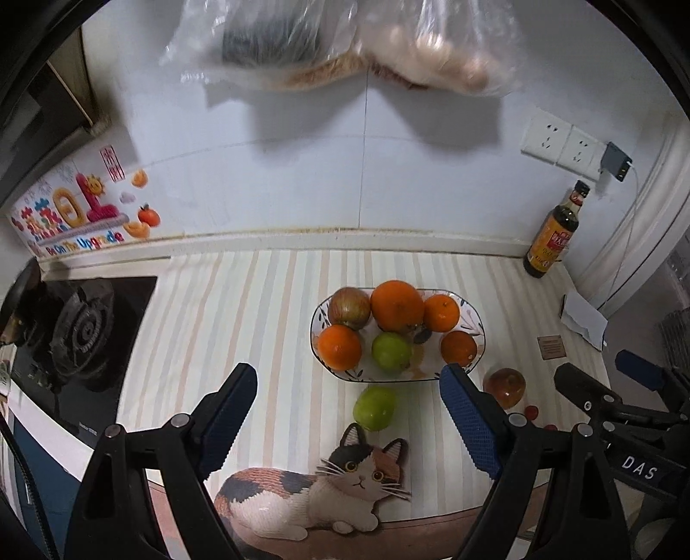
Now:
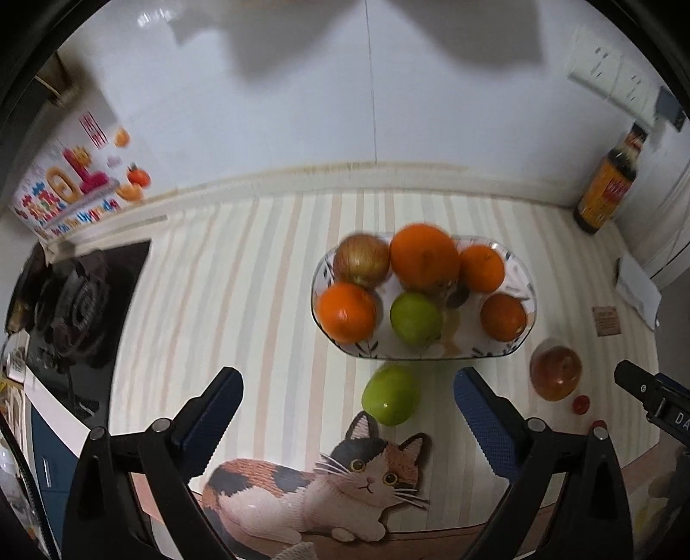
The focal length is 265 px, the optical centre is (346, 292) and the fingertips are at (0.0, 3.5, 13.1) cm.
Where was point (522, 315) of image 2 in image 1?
[474, 347]
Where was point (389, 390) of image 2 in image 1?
[374, 404]
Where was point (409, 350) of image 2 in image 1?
[387, 375]
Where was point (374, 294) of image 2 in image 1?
[358, 333]
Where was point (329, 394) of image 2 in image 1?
[325, 412]
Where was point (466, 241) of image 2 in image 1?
[429, 291]
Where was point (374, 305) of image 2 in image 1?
[359, 342]
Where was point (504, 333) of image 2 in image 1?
[459, 360]
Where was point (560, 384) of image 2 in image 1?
[507, 395]
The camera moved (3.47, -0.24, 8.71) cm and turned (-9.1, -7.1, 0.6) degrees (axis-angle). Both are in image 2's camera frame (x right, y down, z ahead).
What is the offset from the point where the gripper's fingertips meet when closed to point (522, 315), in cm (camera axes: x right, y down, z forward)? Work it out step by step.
In image 1: (474, 347)
Lens distortion: too large to triangulate
Estimated depth ~ 22.7 cm
Right of the camera ~ 18.0 cm
Down from the camera ~ 2.4 cm
From the fingertips = (right, down, depth) - fingertips = (18.0, 2.4, 22.7) - (0.0, 3.5, 13.1) = (18.0, -1.1, 9.6) cm
Is that point where the fingertips would close? no
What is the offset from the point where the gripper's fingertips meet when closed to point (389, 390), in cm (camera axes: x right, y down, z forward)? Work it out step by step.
In image 1: (374, 404)
Lens distortion: too large to triangulate
Estimated depth ~ 22.4 cm
Right of the camera ~ 3.9 cm
Down from the camera ~ 8.9 cm
From the fingertips = (right, down, depth) - fingertips = (3.9, 8.9, 22.4) - (0.0, 3.5, 13.1) = (3.9, 5.4, 9.3) cm
Is that point where the fingertips would close? no
